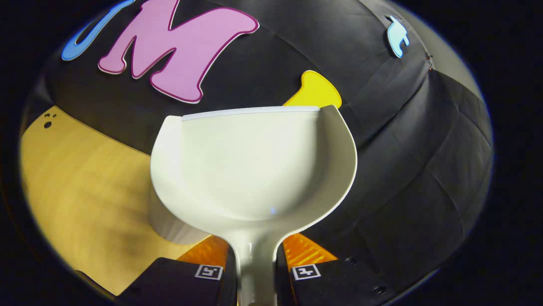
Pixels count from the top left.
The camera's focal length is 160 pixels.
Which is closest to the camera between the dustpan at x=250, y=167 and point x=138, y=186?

dustpan at x=250, y=167

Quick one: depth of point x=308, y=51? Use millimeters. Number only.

334

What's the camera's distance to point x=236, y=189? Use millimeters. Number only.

149

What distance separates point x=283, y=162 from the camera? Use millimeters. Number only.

159

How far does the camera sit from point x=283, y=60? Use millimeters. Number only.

342

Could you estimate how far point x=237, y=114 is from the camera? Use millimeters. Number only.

181

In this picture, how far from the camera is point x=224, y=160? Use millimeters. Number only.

160

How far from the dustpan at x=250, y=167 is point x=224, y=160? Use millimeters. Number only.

29

